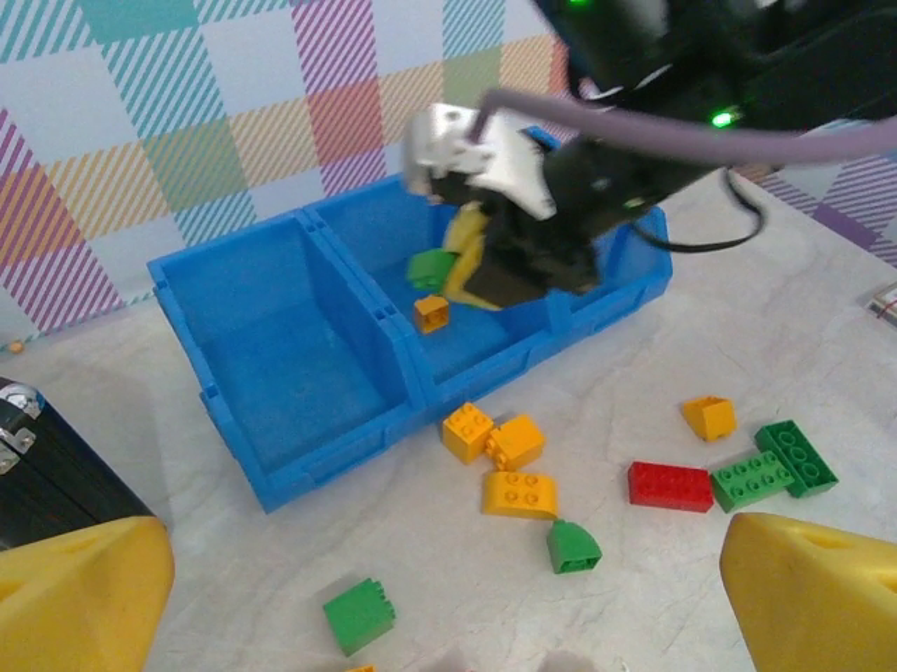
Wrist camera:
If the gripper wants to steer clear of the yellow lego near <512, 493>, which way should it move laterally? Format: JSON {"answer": "left"}
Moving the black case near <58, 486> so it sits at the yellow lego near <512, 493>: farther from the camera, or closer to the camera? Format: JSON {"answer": "farther"}
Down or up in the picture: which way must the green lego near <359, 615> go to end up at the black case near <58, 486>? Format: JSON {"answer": "up"}
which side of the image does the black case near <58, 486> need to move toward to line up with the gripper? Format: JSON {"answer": "right"}
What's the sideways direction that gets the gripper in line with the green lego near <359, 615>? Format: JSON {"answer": "left"}
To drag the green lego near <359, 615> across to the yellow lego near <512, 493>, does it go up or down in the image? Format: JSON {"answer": "up"}
